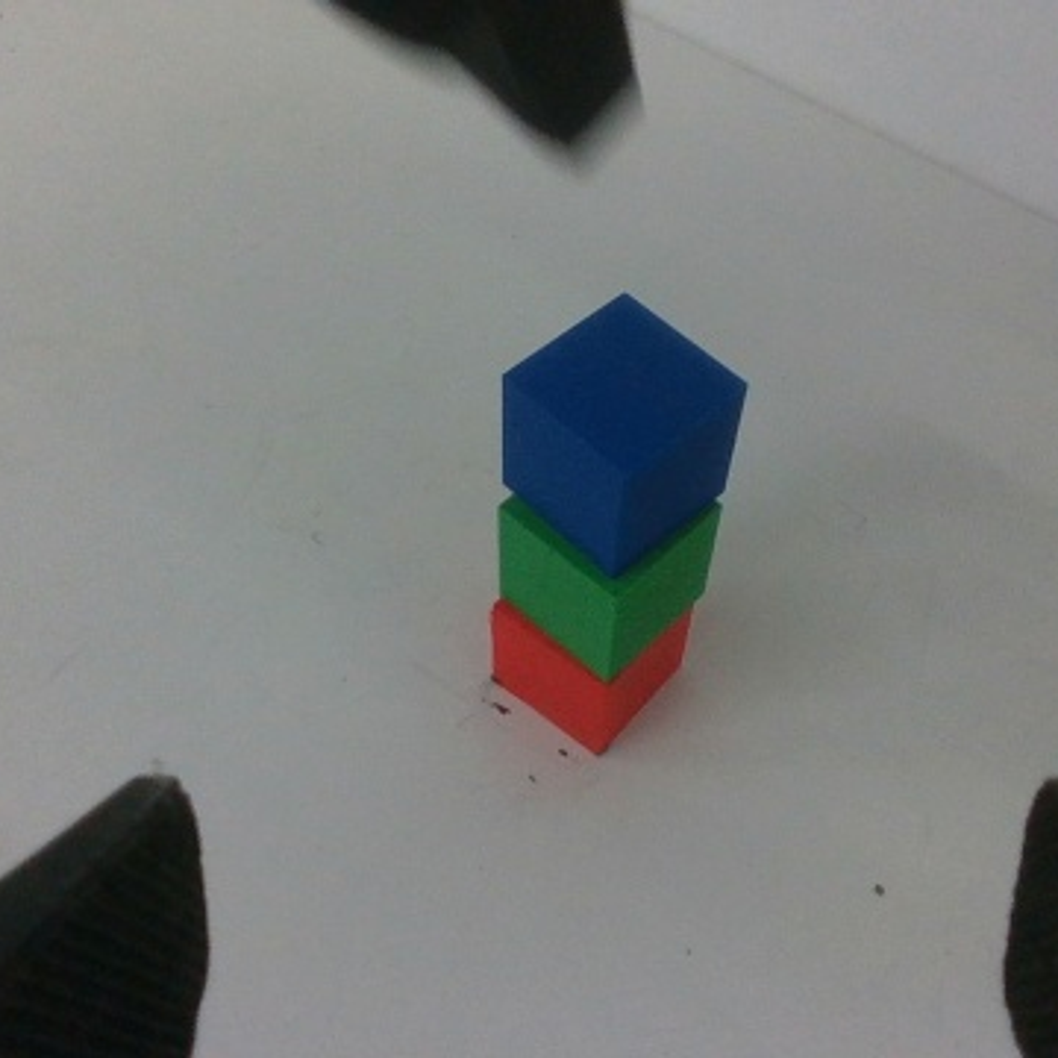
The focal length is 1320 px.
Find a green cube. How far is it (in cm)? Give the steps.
Pixel: (603, 615)
Edges: (501, 586), (701, 591)
Span in pixels = sqrt((701 - 501)^2 + (591 - 586)^2) = 200 px
Actual span ≈ 6.5 cm
Distance from the camera = focal length * actual span / span in pixels = 1320 * 6.5 / 200 = 42.9 cm
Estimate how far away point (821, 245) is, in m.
0.642
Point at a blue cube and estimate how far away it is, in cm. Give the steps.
Pixel: (624, 401)
Edges: (537, 353), (705, 505)
Span in pixels = sqrt((705 - 537)^2 + (505 - 353)^2) = 227 px
Actual span ≈ 6.8 cm
Distance from the camera = focal length * actual span / span in pixels = 1320 * 6.8 / 227 = 39.5 cm
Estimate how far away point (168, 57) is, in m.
0.701
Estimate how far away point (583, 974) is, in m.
0.421
